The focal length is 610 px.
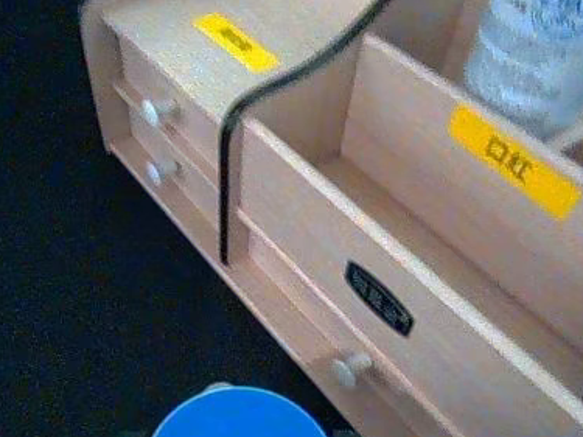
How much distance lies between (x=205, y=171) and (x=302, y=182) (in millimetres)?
70

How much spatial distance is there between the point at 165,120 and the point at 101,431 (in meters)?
0.139

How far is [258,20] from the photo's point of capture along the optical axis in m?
0.288

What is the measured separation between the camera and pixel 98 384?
24.7 centimetres

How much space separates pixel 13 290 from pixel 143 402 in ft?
0.288

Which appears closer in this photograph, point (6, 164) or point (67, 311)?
point (67, 311)

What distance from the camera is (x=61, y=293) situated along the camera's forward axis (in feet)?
0.905

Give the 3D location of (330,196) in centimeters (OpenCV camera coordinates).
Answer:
(1.2, -0.7, 20.7)

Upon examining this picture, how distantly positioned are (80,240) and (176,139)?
0.237 ft

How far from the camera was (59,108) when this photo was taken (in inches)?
14.41

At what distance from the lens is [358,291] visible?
0.215m

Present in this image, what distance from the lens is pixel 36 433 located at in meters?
0.230

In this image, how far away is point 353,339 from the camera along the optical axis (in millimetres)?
239

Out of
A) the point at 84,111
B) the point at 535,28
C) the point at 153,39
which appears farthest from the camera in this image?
the point at 84,111

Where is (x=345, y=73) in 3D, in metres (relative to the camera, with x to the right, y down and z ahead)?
(0.021, -0.057, 0.252)

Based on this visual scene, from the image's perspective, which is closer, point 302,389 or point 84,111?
point 302,389

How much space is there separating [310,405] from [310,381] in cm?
1.1

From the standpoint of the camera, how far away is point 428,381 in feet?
0.669

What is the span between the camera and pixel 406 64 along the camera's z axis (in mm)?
233

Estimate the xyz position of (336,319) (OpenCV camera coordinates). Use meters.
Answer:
(0.017, 0.040, 0.244)

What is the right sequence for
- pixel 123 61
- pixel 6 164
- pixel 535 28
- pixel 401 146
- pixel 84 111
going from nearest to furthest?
pixel 535 28
pixel 401 146
pixel 123 61
pixel 6 164
pixel 84 111

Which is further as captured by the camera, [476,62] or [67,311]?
[67,311]

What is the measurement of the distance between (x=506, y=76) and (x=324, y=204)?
2.83 inches
